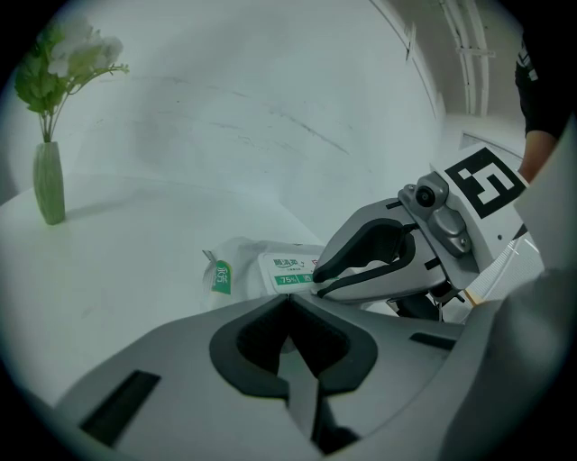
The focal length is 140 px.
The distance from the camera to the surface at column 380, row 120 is 22.9in.
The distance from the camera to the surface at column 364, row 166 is 28.1in.
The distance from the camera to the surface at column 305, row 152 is 20.6in.
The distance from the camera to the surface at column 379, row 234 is 4.6in.
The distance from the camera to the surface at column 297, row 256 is 6.0in.
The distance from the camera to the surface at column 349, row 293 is 3.7in.
